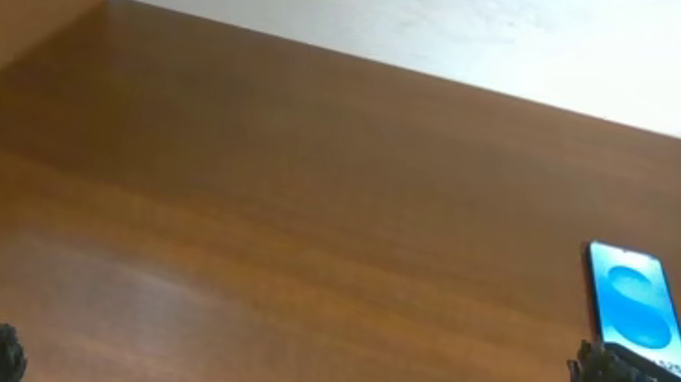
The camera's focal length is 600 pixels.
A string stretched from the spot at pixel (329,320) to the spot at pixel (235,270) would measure 10 cm.
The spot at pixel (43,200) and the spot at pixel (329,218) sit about 28 cm from each other.
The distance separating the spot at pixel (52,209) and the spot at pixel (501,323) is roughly 43 cm.
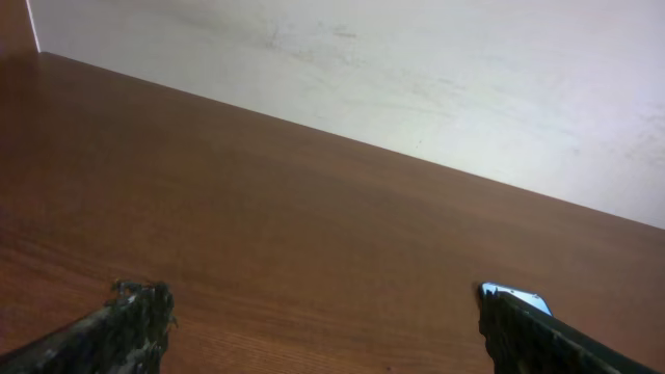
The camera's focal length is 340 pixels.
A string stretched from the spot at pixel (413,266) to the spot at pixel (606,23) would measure 47 cm.
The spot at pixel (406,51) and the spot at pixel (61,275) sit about 52 cm from each other.
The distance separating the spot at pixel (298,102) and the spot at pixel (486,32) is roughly 32 cm.
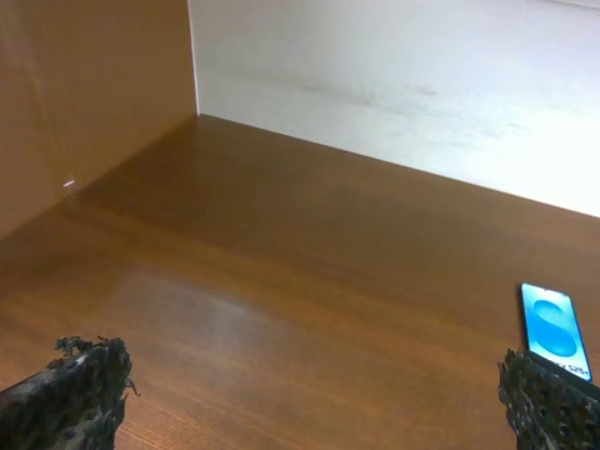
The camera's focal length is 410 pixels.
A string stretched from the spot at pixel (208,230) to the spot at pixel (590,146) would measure 72 cm.
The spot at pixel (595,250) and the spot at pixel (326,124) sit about 59 cm from each other.
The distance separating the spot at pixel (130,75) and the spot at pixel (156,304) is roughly 45 cm.
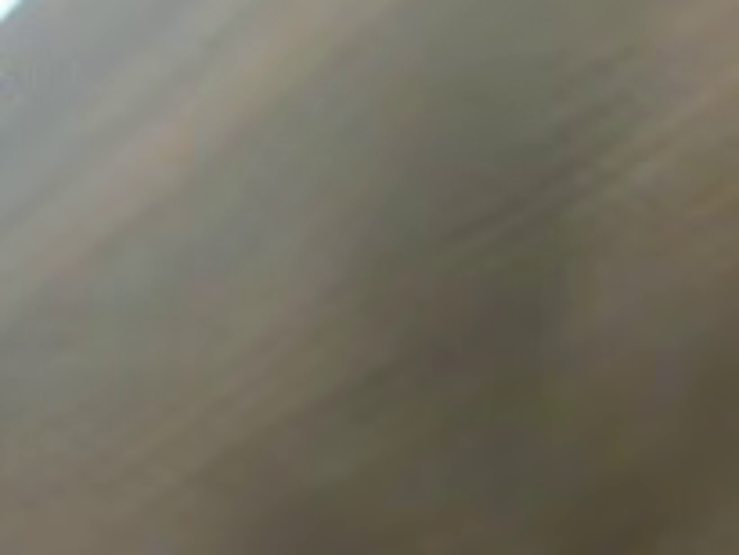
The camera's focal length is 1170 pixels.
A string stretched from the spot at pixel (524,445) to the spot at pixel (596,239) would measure 6 cm.
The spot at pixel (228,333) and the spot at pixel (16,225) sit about 15 cm from each other.
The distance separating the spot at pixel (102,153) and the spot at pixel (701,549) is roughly 30 cm.
